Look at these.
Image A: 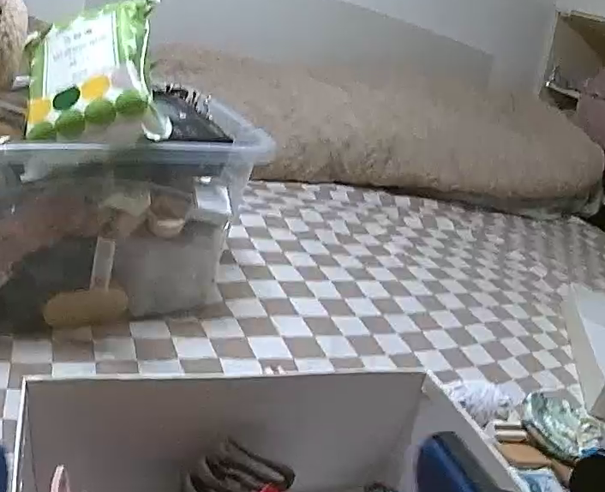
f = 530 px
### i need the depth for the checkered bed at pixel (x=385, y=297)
28.2 inches

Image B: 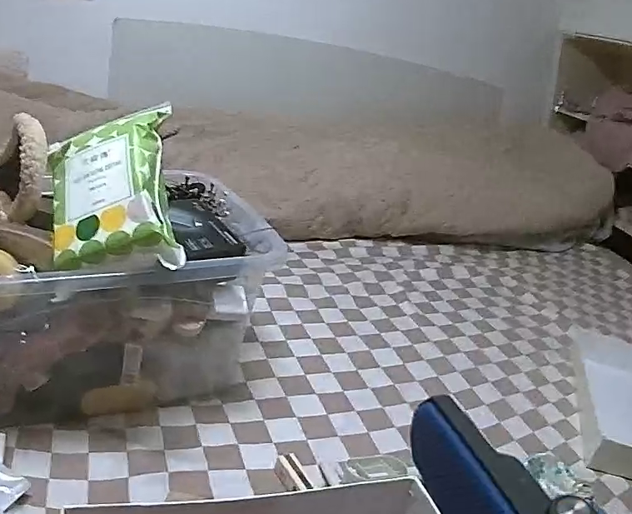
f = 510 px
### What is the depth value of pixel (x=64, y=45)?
40.8 inches

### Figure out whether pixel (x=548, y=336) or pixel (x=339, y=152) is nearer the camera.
pixel (x=548, y=336)

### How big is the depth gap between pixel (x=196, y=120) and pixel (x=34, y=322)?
26.5 inches

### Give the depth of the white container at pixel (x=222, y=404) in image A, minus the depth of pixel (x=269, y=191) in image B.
-29.1 inches

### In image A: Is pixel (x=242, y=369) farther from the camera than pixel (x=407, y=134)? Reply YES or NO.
NO

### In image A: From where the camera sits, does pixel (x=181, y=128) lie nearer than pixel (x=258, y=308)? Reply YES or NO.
YES

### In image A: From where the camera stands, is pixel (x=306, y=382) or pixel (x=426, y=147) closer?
pixel (x=306, y=382)

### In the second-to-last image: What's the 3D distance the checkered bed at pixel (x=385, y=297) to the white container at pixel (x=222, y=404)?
17.6 inches

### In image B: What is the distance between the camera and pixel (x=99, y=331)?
18.3 inches

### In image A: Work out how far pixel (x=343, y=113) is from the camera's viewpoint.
42.2 inches

